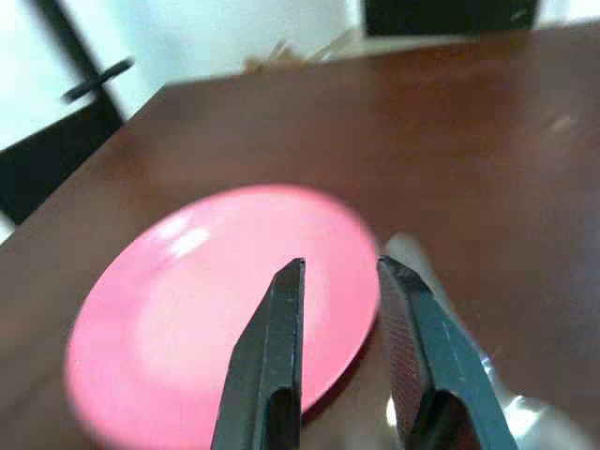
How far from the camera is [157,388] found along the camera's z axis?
0.737 ft

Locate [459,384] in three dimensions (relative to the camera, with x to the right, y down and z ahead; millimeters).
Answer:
(27, 27, 63)

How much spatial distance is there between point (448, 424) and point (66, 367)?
0.929 feet

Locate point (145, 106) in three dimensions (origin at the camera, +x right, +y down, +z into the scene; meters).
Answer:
(-0.262, -0.195, 0.642)

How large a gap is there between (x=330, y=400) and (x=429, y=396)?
147 millimetres

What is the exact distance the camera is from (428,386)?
0.210 ft

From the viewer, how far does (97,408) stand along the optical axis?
0.215 m

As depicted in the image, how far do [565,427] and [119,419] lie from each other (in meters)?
0.224

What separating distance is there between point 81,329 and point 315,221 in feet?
0.596

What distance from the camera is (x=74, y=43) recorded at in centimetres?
101.6

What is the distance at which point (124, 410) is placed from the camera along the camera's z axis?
0.213m

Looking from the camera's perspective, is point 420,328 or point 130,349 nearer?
point 420,328

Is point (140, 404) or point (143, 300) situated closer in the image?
point (140, 404)

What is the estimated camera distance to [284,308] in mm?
80

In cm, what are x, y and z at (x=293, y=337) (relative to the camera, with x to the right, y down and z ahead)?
(-0.1, 2.2, 7.3)

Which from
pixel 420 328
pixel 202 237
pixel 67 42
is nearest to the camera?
pixel 420 328

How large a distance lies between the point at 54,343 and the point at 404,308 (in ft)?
0.979

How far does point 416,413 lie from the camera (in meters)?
0.067

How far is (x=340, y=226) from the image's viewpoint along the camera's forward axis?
0.284m

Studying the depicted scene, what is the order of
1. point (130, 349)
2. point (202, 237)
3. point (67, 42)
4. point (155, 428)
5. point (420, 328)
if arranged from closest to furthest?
1. point (420, 328)
2. point (155, 428)
3. point (130, 349)
4. point (202, 237)
5. point (67, 42)

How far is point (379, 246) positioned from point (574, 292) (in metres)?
0.120

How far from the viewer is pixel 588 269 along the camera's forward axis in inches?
9.16
